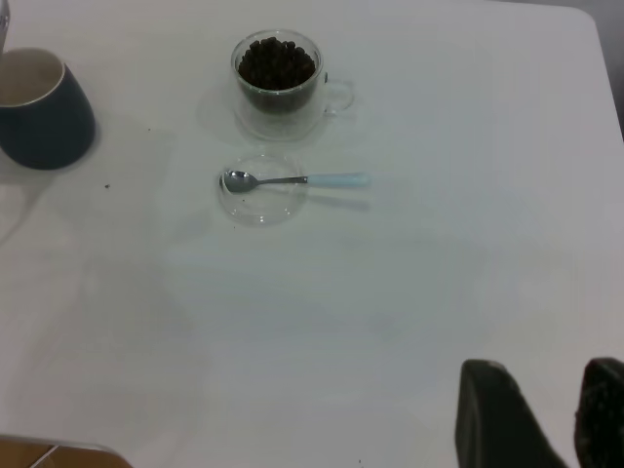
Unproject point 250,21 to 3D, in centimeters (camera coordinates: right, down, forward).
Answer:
(-6.6, -25.3, 69.3)

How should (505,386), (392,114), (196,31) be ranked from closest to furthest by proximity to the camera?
(505,386) → (392,114) → (196,31)

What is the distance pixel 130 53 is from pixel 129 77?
0.125ft

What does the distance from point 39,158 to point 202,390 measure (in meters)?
0.277

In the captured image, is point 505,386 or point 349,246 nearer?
point 505,386

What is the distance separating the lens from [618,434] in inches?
4.45

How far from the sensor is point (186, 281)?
52.1cm

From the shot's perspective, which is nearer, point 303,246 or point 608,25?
point 303,246

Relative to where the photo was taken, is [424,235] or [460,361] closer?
[460,361]

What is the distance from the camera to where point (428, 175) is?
22.95 inches

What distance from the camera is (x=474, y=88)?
25.32 inches

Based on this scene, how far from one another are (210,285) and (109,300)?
0.280 feet

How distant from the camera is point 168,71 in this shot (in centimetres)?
65.0

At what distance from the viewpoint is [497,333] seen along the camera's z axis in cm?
49.8

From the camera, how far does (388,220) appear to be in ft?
1.822

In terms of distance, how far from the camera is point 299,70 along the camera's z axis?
573 millimetres

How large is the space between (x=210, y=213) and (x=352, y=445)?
24.4 centimetres

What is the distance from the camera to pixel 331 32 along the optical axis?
2.250ft

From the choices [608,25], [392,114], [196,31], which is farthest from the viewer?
[608,25]

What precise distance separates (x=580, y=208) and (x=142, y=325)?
1.355 ft

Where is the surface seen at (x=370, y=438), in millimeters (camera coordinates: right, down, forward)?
(49, 152, 454)

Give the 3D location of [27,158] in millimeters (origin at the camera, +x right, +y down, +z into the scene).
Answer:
(-264, -77, 567)

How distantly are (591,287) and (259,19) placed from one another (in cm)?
45.9
